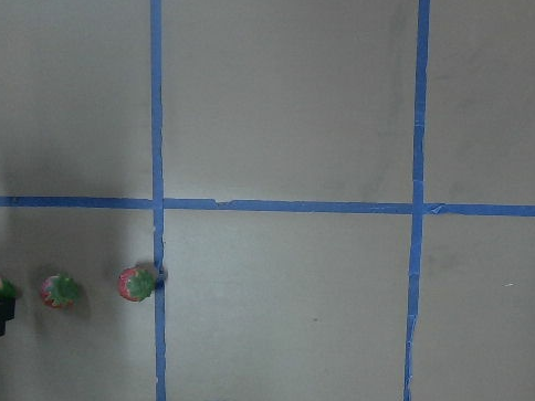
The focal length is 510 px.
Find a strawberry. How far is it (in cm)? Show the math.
Location: (137, 283)
Edge pixels: (136, 267), (136, 301)
Span in pixels = 301 - 267 = 34 px
Actual span: about 3.0 cm
Distance from the camera = focal length * actual span / span in pixels = 510 * 3.0 / 34 = 45.0 cm
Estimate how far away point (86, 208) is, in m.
0.485
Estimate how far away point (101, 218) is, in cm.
48.5
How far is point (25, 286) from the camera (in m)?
0.496
